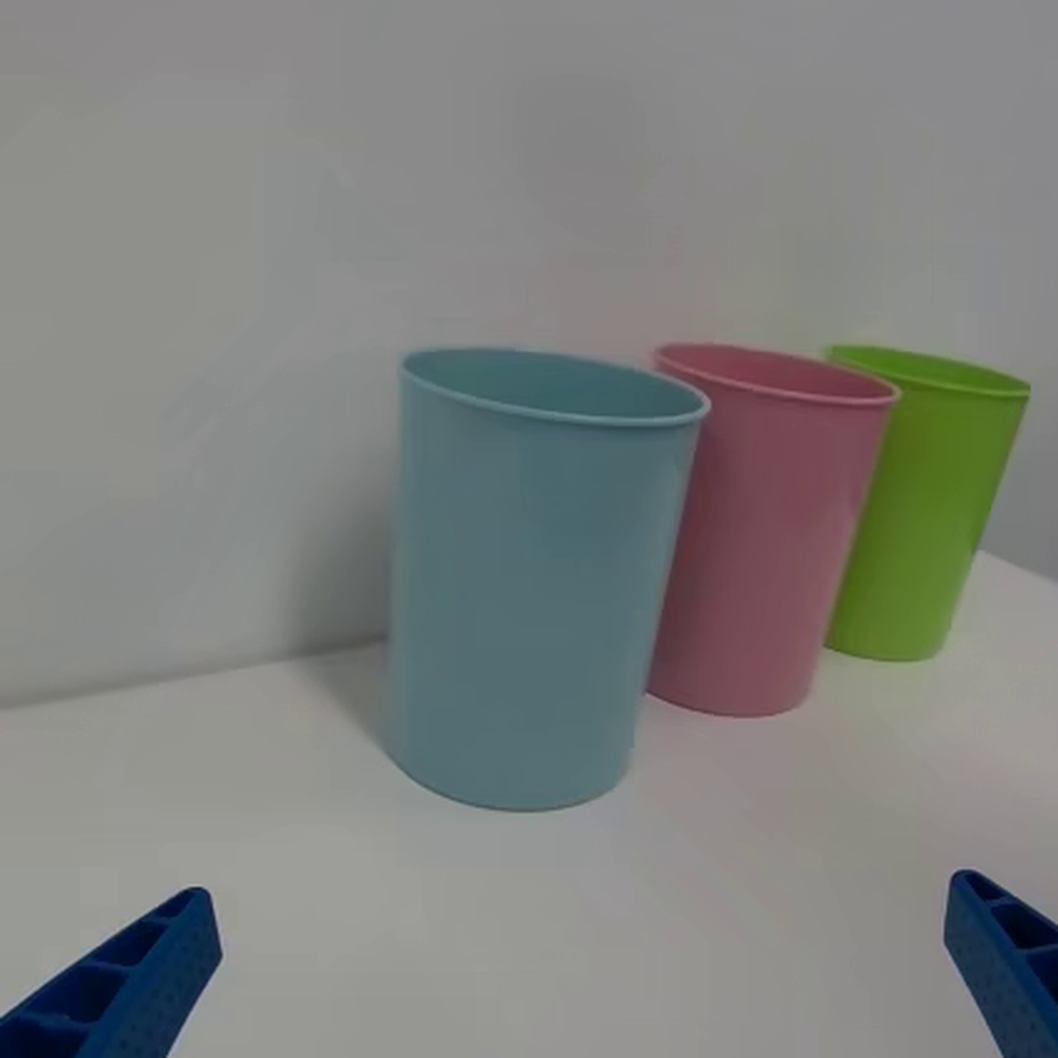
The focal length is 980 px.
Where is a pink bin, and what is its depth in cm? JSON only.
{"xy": [781, 472], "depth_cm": 59.4}
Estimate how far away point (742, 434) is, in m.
0.586
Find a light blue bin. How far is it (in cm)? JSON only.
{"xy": [533, 538], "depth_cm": 46.9}
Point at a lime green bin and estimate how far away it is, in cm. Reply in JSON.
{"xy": [940, 472], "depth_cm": 71.0}
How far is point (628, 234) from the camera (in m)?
0.664
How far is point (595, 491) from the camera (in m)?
0.462
